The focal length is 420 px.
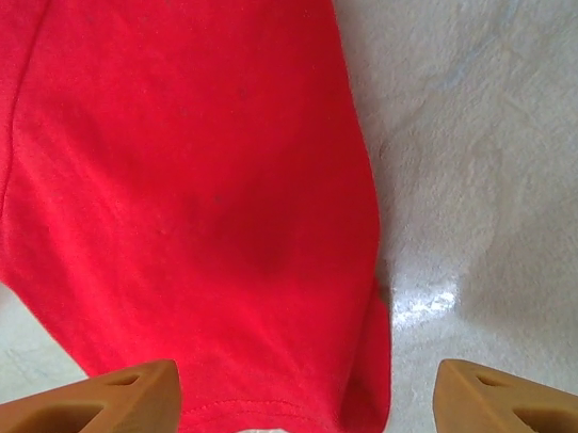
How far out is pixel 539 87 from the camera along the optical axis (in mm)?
82

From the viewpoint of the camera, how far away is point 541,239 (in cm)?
9.1

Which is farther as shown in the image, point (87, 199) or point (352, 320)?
point (87, 199)

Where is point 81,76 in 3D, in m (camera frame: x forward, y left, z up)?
(0.133, 0.064, 0.043)

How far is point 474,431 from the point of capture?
7.1 centimetres

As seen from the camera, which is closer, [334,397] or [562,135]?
[562,135]

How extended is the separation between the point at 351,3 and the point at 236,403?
130 mm

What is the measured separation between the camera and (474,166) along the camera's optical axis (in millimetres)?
92

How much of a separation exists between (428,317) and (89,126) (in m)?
0.12

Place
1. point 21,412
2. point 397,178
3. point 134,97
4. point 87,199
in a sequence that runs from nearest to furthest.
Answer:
point 21,412 < point 397,178 < point 134,97 < point 87,199

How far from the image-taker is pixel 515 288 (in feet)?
0.32

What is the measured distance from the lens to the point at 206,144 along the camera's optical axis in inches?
4.63

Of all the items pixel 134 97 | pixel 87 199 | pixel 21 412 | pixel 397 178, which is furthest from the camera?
pixel 87 199

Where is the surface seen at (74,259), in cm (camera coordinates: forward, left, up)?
(16.3, 8.3, -1.7)

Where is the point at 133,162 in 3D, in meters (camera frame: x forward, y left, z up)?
(0.132, 0.048, 0.017)

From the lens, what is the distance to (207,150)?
11.8cm

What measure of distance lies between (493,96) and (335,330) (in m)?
0.07

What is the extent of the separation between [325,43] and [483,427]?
0.275ft

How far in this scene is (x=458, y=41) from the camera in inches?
3.38

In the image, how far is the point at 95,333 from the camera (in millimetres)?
174

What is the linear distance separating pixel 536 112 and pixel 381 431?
0.322 ft

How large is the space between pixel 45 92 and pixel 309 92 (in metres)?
0.10
